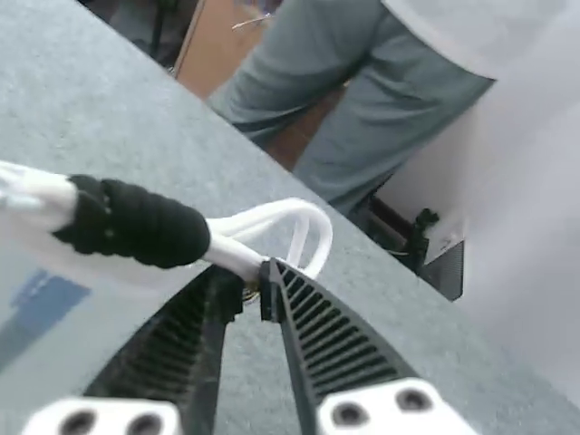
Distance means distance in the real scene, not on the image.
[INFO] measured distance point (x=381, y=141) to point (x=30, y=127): 586 millimetres
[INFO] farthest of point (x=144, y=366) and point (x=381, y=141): point (x=381, y=141)
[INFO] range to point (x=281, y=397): 320 millimetres
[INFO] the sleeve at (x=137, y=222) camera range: 92 millimetres
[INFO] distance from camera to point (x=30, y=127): 345 millimetres
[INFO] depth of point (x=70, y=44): 424 millimetres
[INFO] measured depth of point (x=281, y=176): 477 millimetres
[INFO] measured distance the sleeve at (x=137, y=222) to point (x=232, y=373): 249 millimetres
